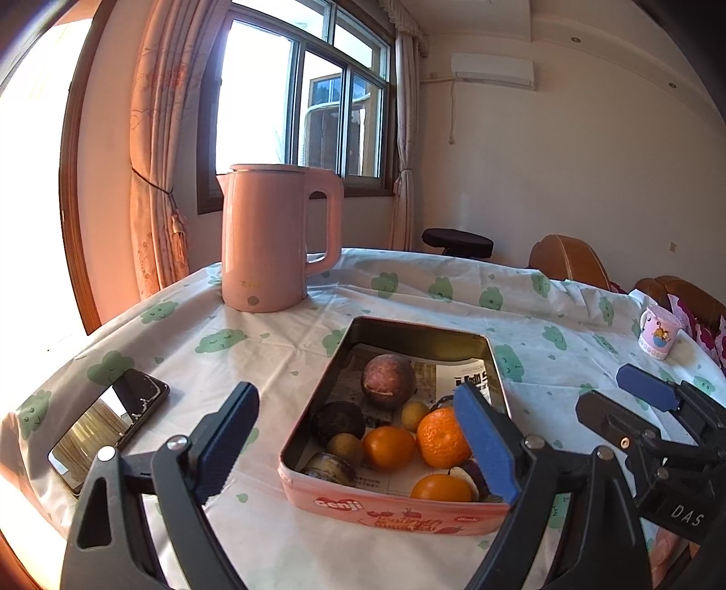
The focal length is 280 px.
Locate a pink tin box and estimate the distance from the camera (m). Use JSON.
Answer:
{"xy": [399, 511], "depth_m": 0.122}

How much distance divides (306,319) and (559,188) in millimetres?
2605

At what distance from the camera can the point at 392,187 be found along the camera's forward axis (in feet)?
7.460

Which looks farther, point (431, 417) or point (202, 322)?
point (202, 322)

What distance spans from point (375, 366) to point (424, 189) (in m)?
2.619

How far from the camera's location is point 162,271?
74.4 cm

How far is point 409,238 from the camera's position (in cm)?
241.7

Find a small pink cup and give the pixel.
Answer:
(659, 331)

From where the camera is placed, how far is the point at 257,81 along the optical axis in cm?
96.5

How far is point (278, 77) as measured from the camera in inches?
41.68

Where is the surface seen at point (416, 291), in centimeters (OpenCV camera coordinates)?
(10.1, -3.2, 45.2)

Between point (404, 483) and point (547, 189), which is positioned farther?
point (547, 189)

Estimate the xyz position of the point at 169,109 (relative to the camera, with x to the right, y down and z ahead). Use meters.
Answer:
(-0.592, -0.639, 0.553)

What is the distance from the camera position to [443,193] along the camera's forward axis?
7.826ft

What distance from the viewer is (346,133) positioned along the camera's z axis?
5.353ft

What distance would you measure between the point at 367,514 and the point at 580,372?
1.109 ft

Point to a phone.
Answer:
[111,422]

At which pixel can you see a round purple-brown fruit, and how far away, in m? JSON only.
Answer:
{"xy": [388, 381], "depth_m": 0.219}

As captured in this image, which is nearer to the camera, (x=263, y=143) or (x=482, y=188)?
(x=263, y=143)

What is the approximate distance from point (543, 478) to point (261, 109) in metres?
1.564

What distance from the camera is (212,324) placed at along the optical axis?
0.352 metres

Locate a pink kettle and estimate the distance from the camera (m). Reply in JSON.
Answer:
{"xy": [277, 236], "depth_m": 0.369}
